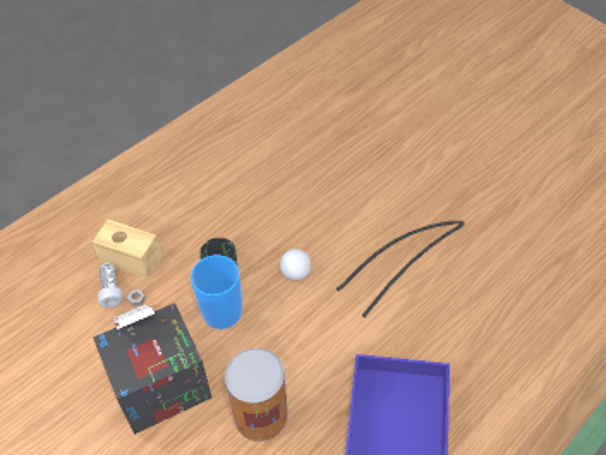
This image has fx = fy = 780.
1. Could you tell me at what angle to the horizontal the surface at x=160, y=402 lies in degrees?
90
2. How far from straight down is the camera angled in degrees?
36
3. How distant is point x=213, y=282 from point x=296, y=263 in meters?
0.11
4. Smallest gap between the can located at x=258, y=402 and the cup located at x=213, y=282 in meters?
0.10
